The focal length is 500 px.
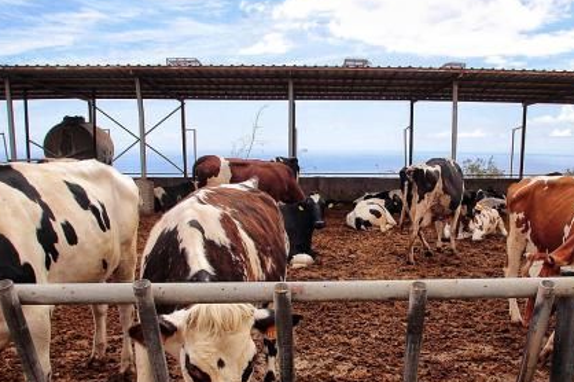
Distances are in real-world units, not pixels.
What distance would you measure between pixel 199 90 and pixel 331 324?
43.4ft

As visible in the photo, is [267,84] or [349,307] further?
[267,84]

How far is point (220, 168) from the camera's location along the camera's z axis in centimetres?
1315

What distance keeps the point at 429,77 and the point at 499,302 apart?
29.9ft

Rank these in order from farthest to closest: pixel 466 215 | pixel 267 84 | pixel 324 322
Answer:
pixel 267 84, pixel 466 215, pixel 324 322

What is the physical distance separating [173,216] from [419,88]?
44.3 feet

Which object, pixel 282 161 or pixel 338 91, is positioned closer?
pixel 282 161

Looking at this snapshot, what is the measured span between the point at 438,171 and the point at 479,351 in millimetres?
5366

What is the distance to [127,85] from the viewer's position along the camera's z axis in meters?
16.6

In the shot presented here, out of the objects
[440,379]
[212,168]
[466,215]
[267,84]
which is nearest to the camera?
[440,379]

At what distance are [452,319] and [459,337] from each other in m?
0.50

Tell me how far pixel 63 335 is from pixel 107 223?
1.49m

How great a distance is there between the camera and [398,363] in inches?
167

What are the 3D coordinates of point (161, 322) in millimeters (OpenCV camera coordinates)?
(-557, 599, 2328)

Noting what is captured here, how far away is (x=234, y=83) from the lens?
15942 millimetres

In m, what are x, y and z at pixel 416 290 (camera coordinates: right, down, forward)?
(0.53, 0.40, 1.96)

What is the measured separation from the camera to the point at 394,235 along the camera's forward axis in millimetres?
11371

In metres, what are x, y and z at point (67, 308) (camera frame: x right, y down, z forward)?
(-2.61, 1.44, 6.40)

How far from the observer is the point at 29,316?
3351 millimetres

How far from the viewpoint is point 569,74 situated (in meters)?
13.0

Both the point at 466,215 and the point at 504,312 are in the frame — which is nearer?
the point at 504,312

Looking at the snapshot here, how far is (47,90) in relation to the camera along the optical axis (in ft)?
57.8

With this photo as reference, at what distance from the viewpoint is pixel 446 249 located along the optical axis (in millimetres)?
9707
